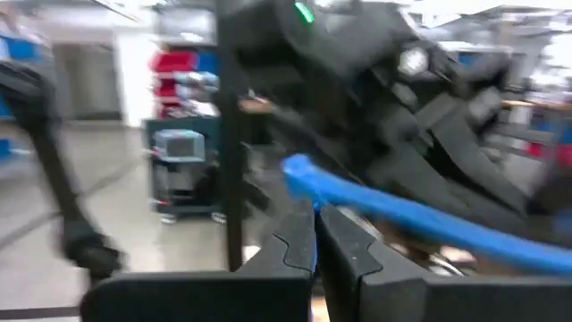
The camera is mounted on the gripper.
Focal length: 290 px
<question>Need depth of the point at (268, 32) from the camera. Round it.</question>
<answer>~17 centimetres.</answer>
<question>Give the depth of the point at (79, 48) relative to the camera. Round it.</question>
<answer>~477 centimetres.</answer>
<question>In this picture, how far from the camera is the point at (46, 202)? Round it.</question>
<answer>~274 centimetres.</answer>
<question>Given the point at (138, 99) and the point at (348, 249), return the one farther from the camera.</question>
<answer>The point at (138, 99).</answer>
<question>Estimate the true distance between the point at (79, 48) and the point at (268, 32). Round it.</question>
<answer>~602 centimetres.</answer>
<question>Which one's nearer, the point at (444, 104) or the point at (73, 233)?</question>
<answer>The point at (444, 104).</answer>
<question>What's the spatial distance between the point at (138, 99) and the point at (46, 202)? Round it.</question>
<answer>~274 centimetres.</answer>
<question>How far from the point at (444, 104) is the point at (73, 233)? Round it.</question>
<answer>~54 centimetres.</answer>
